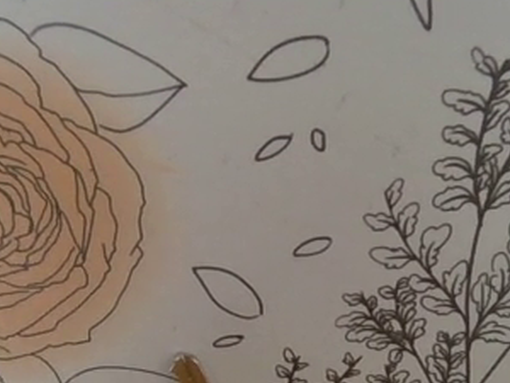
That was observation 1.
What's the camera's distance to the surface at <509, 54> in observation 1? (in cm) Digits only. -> 7
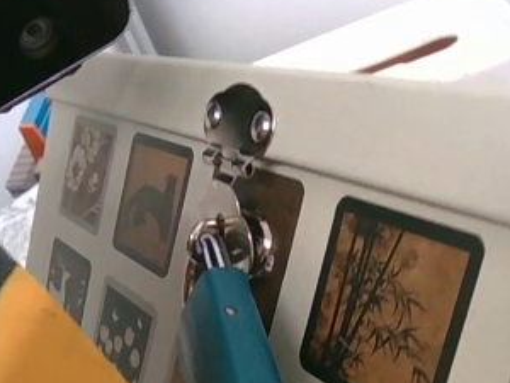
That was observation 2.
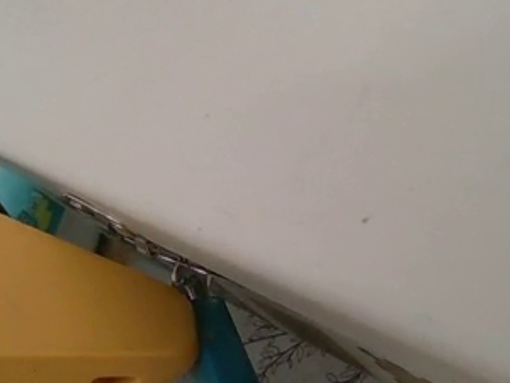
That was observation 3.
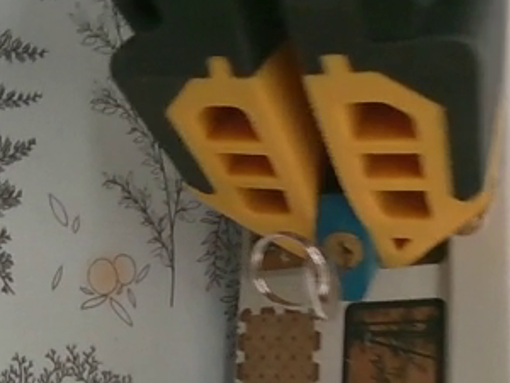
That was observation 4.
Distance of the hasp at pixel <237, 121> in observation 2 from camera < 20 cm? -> yes
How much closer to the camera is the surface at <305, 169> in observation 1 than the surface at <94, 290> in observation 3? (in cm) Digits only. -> 3
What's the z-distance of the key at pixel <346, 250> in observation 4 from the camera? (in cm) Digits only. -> 14
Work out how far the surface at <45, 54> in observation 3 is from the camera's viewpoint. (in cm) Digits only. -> 15
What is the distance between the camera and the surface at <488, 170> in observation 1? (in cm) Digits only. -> 8
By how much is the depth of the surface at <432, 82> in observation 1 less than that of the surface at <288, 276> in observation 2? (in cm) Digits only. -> 3
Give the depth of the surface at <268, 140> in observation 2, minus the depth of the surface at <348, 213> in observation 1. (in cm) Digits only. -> 4
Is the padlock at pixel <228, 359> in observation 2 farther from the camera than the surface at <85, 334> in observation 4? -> no
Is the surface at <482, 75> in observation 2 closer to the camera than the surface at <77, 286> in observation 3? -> no
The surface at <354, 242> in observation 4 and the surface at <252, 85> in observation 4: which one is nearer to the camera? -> surface at <252, 85> in observation 4
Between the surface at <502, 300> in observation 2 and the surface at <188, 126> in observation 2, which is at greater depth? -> surface at <188, 126> in observation 2
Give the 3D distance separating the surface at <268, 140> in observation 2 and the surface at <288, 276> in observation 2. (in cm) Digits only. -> 2
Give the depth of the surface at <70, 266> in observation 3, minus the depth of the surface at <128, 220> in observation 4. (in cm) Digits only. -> -9
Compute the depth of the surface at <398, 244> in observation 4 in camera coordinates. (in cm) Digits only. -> 14
